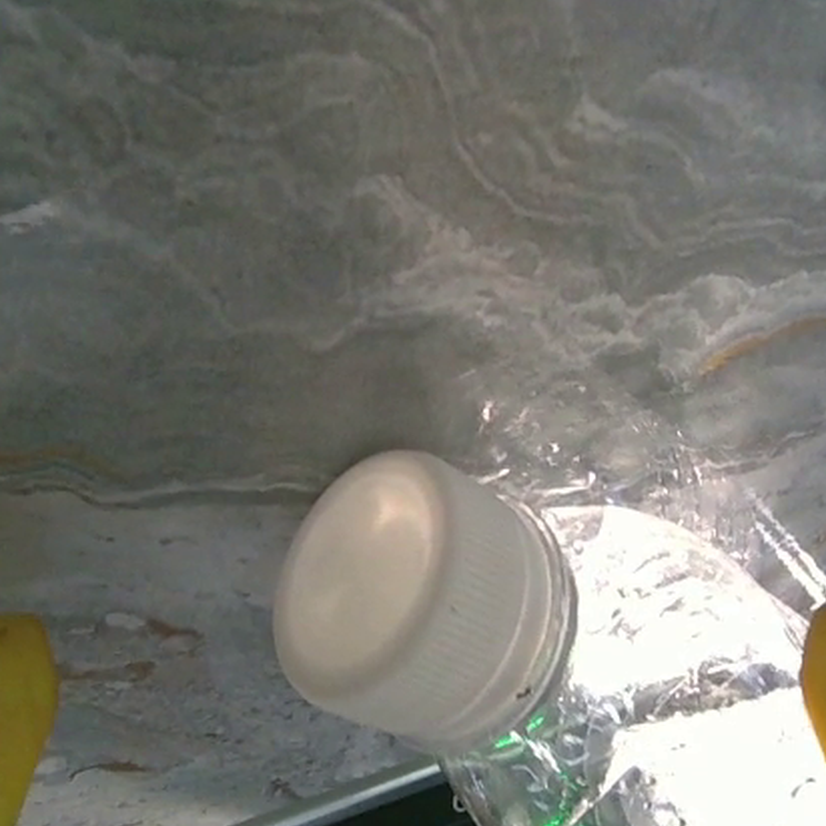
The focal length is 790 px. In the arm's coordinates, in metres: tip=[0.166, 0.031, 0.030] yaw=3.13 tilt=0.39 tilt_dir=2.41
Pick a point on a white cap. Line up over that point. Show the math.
White cap: pixel (426, 602)
Where the gripper would land: (430, 648)
Gap right in the picture: about 0.000 m
Gap up in the picture: about 0.010 m
Picture right, in the arm's axes = (cos(yaw), sin(yaw)) = (cos(3.13), sin(3.13)) = (-1.000, 0.012)
Picture up, in the arm's axes = (-sin(yaw), cos(yaw)) = (-0.012, -1.000)
Move = gap right * picture right + gap up * picture up = 0.000 * (-1.000, 0.012) + 0.010 * (-0.012, -1.000) = (0.000, -0.010) m
Goal = tip + move = (0.166, 0.031) + (0.000, -0.010) = (0.166, 0.021) m
Length of the move = sqrt(0.000^2 + (-0.010)^2) = 0.010 m
Lined up already (within 0.02 m)? 0.010 < 0.02, so yes
